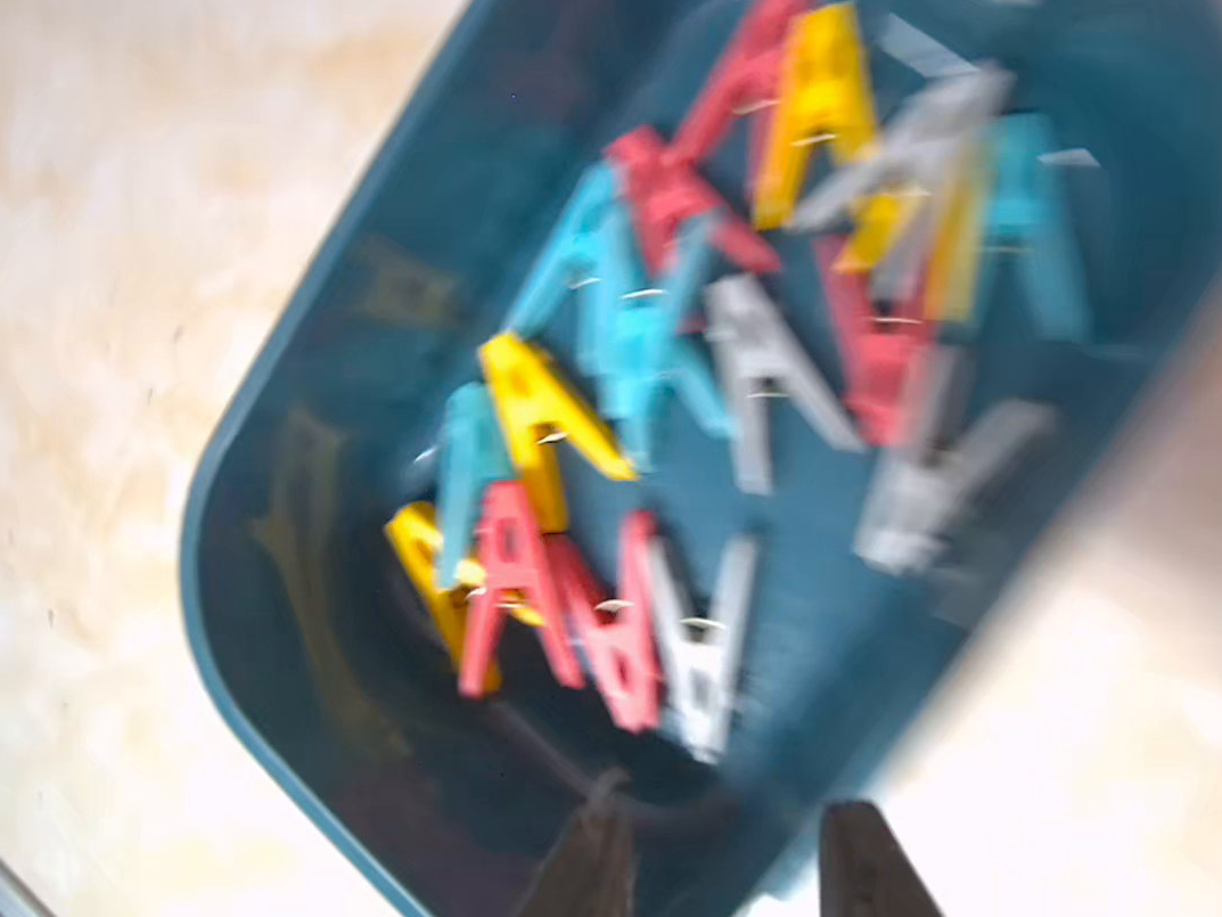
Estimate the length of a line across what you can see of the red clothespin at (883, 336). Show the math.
Physical size ≈ 2.5 cm
Opposite edges: (840, 345), (932, 327)
Size in pixels = √((932 - 840)² + (345 - 327)²) = 94 px
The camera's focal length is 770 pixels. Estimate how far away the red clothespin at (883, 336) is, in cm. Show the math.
Depth = focal length × physical size / size in pixels = 770 × 2.5 / 94 = 20.5 cm
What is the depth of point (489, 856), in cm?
19.7
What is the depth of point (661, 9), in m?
0.23
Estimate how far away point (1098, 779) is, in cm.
20.3
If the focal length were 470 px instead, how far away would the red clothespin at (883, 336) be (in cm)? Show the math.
Depth = focal length × physical size / size in pixels = 470 × 2.5 / 94 = 12.5 cm
